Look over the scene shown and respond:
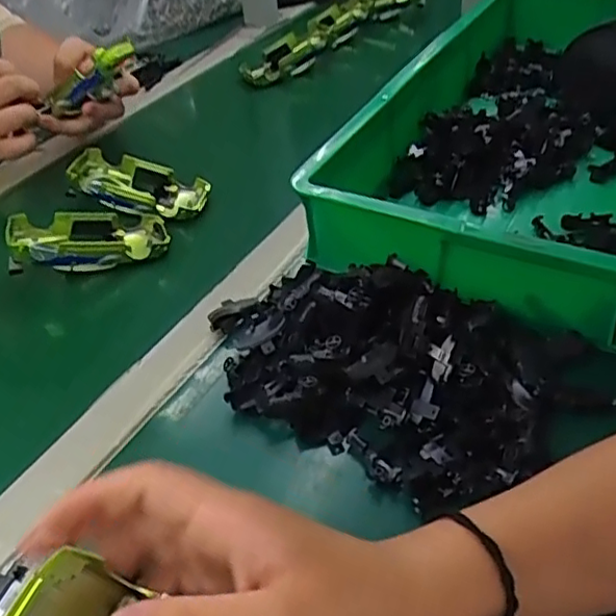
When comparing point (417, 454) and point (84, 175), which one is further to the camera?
point (84, 175)

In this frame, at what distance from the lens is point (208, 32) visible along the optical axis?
102.3cm

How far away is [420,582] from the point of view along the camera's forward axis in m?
0.244

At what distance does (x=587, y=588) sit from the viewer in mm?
285

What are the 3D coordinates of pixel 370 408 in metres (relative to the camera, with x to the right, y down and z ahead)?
(0.039, 0.062, 0.409)

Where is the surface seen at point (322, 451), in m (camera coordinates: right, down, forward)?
(0.009, 0.089, 0.407)

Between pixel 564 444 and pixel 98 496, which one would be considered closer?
pixel 98 496

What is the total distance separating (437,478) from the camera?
14.74 inches

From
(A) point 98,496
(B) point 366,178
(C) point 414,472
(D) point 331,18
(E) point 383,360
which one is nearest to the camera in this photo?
(A) point 98,496

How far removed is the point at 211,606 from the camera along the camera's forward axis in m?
0.214

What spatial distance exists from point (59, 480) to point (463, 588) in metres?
0.254

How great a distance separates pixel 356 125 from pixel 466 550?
453 mm

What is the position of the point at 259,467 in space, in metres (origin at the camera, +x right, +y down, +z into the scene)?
(-0.030, 0.099, 0.409)

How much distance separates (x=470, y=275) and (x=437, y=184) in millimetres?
164

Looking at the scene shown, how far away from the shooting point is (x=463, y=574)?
250 mm

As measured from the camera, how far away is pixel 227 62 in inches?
36.53

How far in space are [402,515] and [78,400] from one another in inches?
20.43

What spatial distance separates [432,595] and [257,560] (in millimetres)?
70

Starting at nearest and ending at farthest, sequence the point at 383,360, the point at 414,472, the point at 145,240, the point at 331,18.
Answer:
the point at 414,472
the point at 383,360
the point at 145,240
the point at 331,18

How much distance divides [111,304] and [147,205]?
9.7 cm

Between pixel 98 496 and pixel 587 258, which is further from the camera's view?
pixel 587 258

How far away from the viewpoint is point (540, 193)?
594 millimetres

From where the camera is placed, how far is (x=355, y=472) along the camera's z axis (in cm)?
39.8
